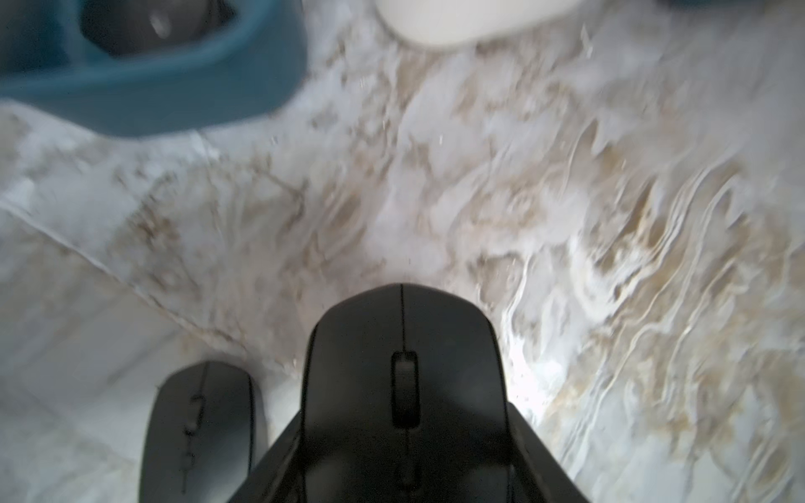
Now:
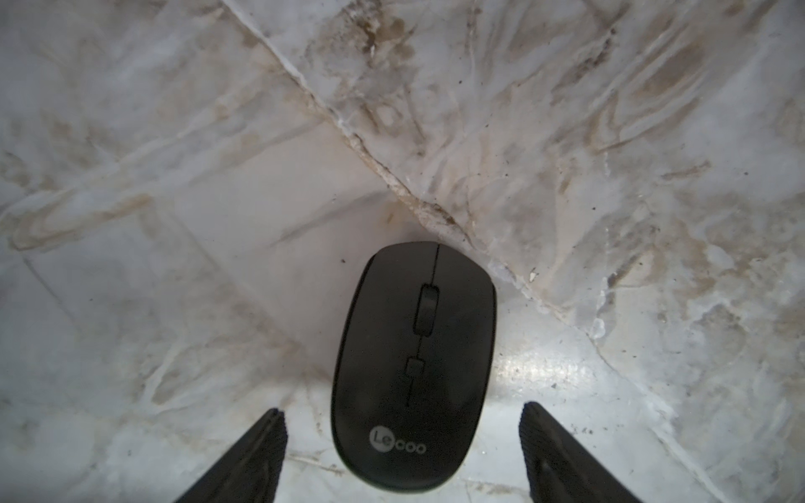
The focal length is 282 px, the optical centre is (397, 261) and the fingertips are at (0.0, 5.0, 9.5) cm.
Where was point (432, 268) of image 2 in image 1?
[200, 383]
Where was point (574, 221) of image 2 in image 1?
[311, 317]
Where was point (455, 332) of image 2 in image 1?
[216, 426]
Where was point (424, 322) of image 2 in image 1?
[192, 425]
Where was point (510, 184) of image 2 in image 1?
[263, 303]
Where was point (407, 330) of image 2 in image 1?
[183, 434]
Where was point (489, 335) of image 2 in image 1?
[249, 419]
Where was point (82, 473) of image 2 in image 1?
out of view
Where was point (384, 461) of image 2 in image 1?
out of view
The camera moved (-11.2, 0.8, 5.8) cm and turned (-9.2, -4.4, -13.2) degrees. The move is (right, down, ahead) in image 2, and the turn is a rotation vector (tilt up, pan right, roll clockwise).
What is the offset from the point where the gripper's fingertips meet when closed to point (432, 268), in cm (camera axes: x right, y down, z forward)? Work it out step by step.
In image 1: (200, 383)
Lens distortion: small
Without the rotation = (200, 383) rotated by (9.2, 4.4, 13.2) degrees = (222, 288)
Parallax in x = 222 - 432 = -210 px
Pixels from centre = 222 - 397 = -175 px
Depth = (focal length * move right - pixels from centre * move ahead) / parallax = (282 * (-11.2) - (-175) * 5.8) / (-210) = (-3158.4 - (-1015)) / (-210) = -2143.4 / (-210) = 10.2 cm
Right of the camera = (x - centre x) * depth / focal length = (432 - 397) * 10.2 / 282 = 1.3 cm
Down from the camera = (y - centre y) * depth / focal length = (268 - 261) * 10.2 / 282 = 0.3 cm
Offset = (right, down, depth) - fingertips = (1.3, 0.3, 10.2) - (0.0, 5.0, 9.5) = (1.3, -4.7, 0.7) cm
If I closed now, would that point be between the fingertips? no
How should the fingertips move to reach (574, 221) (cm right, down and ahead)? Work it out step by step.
In image 1: (311, 317)
Lens distortion: small
Without the rotation = (311, 317) rotated by (9.2, 4.4, 13.2) degrees = (330, 253)
Parallax in x = 330 - 574 = -244 px
Pixels from centre = 330 - 397 = -67 px
Depth = (focal length * move right - pixels from centre * move ahead) / parallax = (282 * (-11.2) - (-67) * 5.8) / (-244) = (-3158.4 - (-388.6)) / (-244) = -2769.8 / (-244) = 11.4 cm
Right of the camera = (x - centre x) * depth / focal length = (574 - 397) * 11.4 / 282 = 7.2 cm
Down from the camera = (y - centre y) * depth / focal length = (221 - 261) * 11.4 / 282 = -1.6 cm
Offset = (right, down, depth) - fingertips = (7.2, -1.6, 11.4) - (0.0, 5.0, 9.5) = (7.2, -6.6, 1.9) cm
If I closed now, would that point be between the fingertips? no
